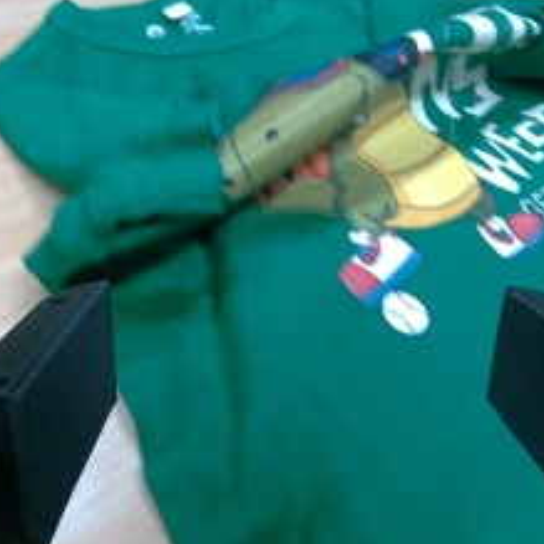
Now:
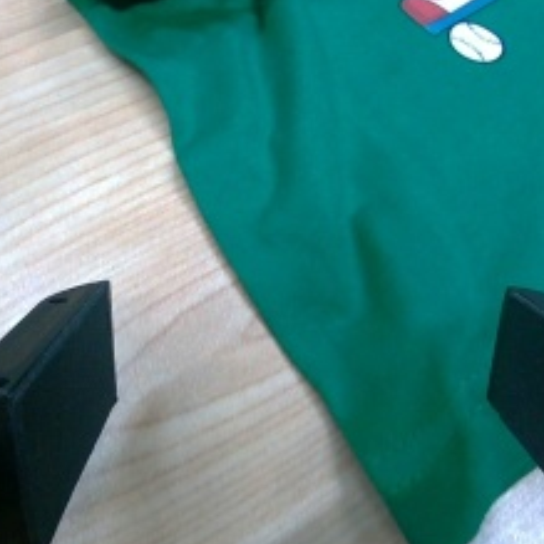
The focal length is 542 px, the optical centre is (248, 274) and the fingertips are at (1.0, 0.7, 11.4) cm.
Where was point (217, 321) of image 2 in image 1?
out of view
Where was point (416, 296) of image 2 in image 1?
out of view
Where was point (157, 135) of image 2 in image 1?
[126, 439]
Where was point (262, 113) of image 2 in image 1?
[219, 410]
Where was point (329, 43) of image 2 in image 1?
[276, 324]
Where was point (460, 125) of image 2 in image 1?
[394, 408]
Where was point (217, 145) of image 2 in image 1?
[179, 451]
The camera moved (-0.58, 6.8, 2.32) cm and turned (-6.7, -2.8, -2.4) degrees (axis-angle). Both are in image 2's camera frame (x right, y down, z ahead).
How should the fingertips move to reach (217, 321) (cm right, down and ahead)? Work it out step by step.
Same point in image 1: out of view, so can't triangulate
Estimated depth ≈ 12.2 cm
Right of the camera = (x − centre x) × depth ÷ focal length = (217 − 248) × 12.2 ÷ 542 = -0.7 cm
Down from the camera = (y − centre y) × depth ÷ focal length = (321 − 274) × 12.2 ÷ 542 = 1.1 cm
From the fingertips = (right, down, depth) − fingertips = (-0.7, 1.1, 12.2) − (1.0, 0.7, 11.4) = (-1.7, 0.4, 0.8) cm
Would the fingertips close on that exact spot? maybe
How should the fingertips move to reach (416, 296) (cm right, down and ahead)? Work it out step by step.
Same point in image 1: out of view, so can't triangulate
Estimated depth ≈ 12.5 cm
Right of the camera = (x − centre x) × depth ÷ focal length = (416 − 248) × 12.5 ÷ 542 = 3.9 cm
Down from the camera = (y − centre y) × depth ÷ focal length = (296 − 274) × 12.5 ÷ 542 = 0.5 cm
From the fingertips = (right, down, depth) − fingertips = (3.9, 0.5, 12.5) − (1.0, 0.7, 11.4) = (2.9, -0.2, 1.1) cm
Would the fingertips close on that exact spot? maybe
